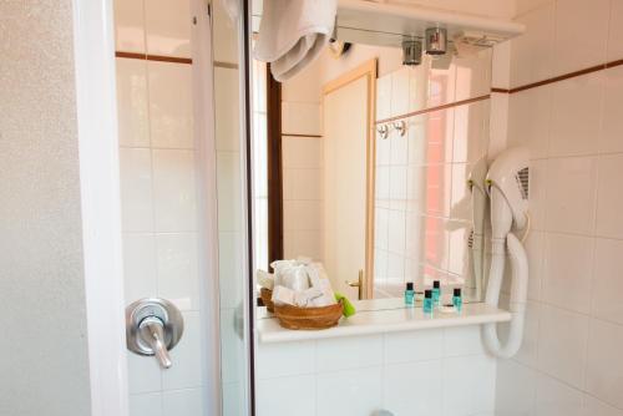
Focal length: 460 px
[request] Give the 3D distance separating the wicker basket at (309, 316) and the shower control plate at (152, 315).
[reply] about 38 centimeters
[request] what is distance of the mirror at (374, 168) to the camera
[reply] about 138 centimeters
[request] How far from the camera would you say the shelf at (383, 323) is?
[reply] about 122 centimeters
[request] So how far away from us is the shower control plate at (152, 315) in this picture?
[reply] about 110 centimeters
